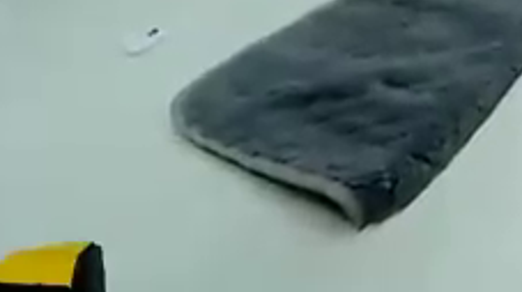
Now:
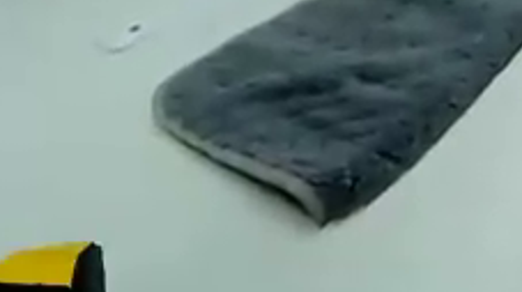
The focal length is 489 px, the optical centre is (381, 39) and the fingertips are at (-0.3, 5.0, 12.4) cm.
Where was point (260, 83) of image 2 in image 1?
[282, 90]
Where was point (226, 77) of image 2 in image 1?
[245, 85]
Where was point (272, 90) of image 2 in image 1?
[295, 97]
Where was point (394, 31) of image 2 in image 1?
[411, 37]
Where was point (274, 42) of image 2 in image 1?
[291, 50]
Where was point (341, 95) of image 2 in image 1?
[367, 100]
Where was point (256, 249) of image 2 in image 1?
[277, 254]
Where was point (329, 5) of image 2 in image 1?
[344, 13]
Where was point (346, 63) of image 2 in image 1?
[367, 69]
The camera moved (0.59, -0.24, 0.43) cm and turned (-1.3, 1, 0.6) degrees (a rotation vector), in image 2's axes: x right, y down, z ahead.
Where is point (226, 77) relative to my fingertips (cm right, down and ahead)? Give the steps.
Same point in image 1: (245, 85)
Lens distortion: too large to triangulate
Depth ≈ 28.5 cm
Right of the camera ≈ -9.4 cm
Down from the camera ≈ 2.3 cm
Offset = (right, down, depth) − fingertips = (-9.4, 2.3, 28.5) − (-0.3, 5.0, 12.4) = (-9.1, -2.7, 16.1) cm
Would closing now pinch that exact spot? no
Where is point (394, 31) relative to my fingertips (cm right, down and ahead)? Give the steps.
Same point in image 1: (411, 37)
Lens distortion: small
With the camera's turn undone = (411, 37) rotated by (1.3, -1, -0.6) degrees = (402, 26)
Disparity in x = 402 − 394 = 8 px, too small to triangulate
Depth ≈ 31.2 cm
Right of the camera = (x − centre x) × depth / focal length = (394 − 381) × 31.2 / 489 = 0.8 cm
Down from the camera = (y − centre y) × depth / focal length = (31 − 39) × 31.2 / 489 = -0.5 cm
Offset = (right, down, depth) − fingertips = (0.8, -0.5, 31.2) − (-0.3, 5.0, 12.4) = (1.1, -5.5, 18.8) cm
Would closing now pinch that exact spot? no
